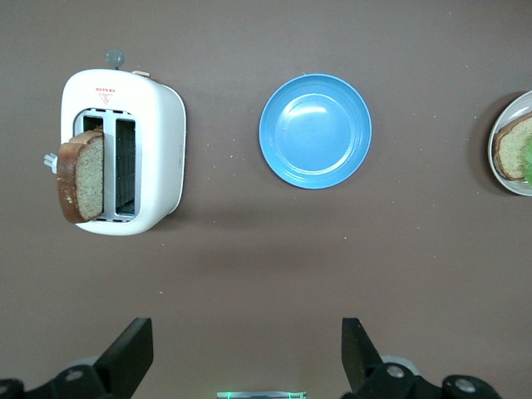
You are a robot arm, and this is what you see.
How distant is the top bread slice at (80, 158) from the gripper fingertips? 308 millimetres.
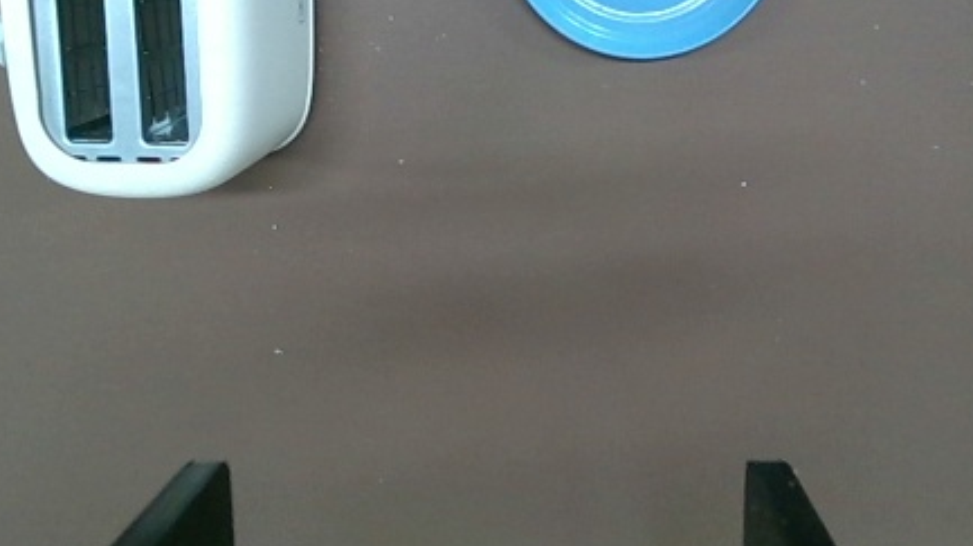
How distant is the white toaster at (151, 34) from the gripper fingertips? 401 millimetres.
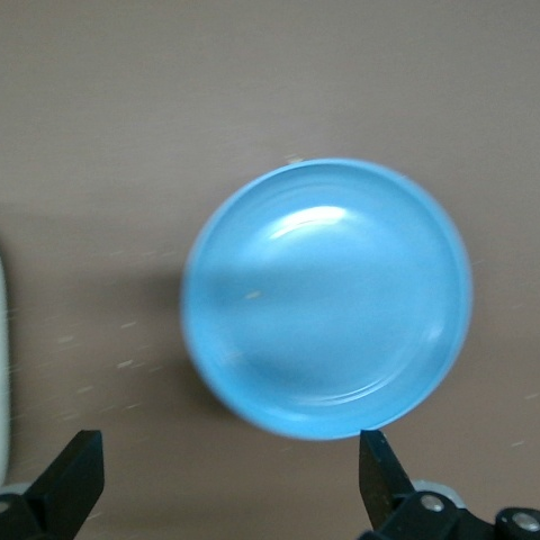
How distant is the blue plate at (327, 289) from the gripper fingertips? 178 millimetres.
